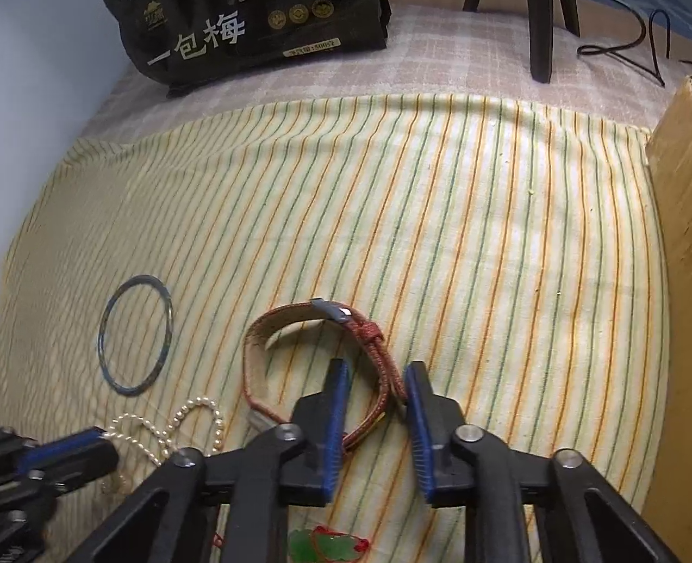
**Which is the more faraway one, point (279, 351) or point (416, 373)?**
point (279, 351)

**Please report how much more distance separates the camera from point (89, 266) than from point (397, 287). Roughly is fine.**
0.06 m

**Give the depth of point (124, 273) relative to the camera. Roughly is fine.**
0.19 m

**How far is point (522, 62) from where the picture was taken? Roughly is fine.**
0.18 m

